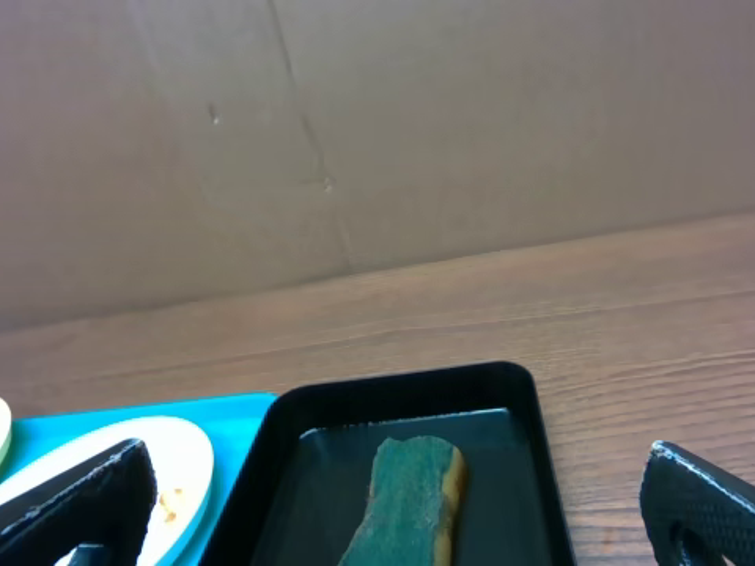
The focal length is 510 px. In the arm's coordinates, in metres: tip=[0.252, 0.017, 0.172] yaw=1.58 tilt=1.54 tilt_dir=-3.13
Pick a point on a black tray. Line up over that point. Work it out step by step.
Black tray: pixel (293, 511)
Going straight down, the gripper lands: below the picture
Error right in the picture ≈ -0.107 m
Error up in the picture ≈ 0.154 m
Picture right, in the arm's axes = (cos(yaw), sin(yaw)) = (cos(1.58), sin(1.58)) = (-0.009, 1.000)
Picture up, in the arm's axes = (-sin(yaw), cos(yaw)) = (-1.000, -0.009)
Move = error right × picture right + error up × picture up = -0.107 × (-0.009, 1.000) + 0.154 × (-1.000, -0.009) = (-0.153, -0.108) m
New position = tip + move = (0.252, 0.017) + (-0.153, -0.108) = (0.099, -0.091) m
Length of the move = √((-0.153)² + (-0.108)²) = 0.187 m
Lined up before the move (within 0.02 m)? 0.187 ≥ 0.02, so no
